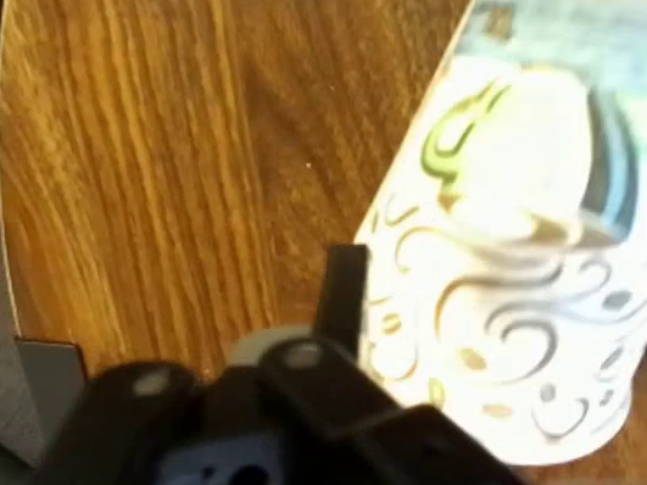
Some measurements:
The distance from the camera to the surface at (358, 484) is 95 millimeters.
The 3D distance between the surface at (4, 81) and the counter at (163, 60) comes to 59 millimeters.
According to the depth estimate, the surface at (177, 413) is 110 millimeters from the camera.
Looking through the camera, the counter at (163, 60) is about 281 millimeters away.
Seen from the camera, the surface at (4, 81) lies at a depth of 302 millimeters.
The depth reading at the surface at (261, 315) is 318 millimeters.
